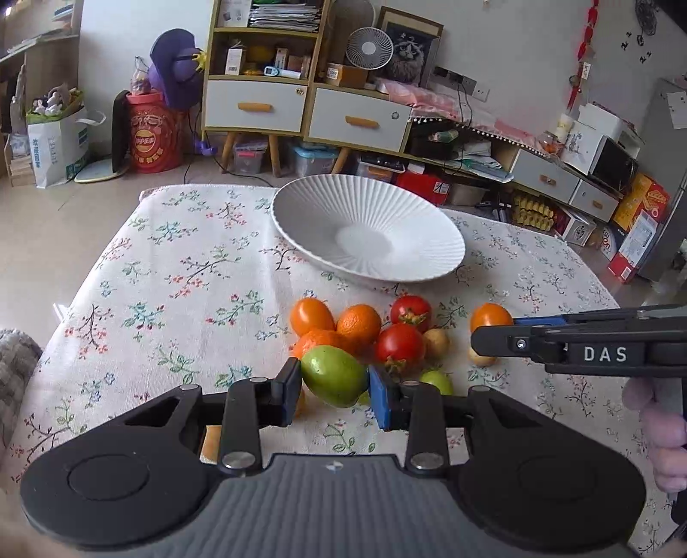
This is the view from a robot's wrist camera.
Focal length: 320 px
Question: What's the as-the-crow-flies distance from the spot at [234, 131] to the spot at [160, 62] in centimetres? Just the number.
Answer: 41.2

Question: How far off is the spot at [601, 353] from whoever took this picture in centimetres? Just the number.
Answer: 9.1

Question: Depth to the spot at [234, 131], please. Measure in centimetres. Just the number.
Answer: 102.5

